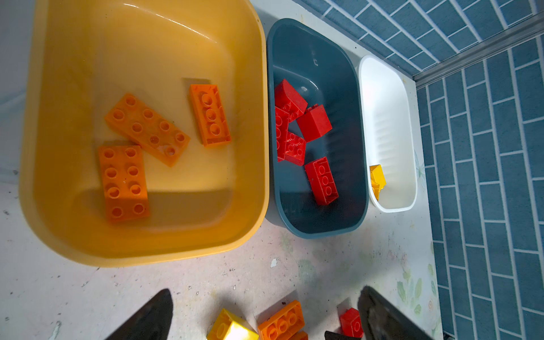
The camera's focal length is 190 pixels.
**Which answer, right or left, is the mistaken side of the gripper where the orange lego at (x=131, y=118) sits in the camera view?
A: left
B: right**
B: right

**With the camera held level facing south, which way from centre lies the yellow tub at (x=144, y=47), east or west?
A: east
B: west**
A: east

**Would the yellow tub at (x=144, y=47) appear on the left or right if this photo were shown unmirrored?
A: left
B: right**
A: left

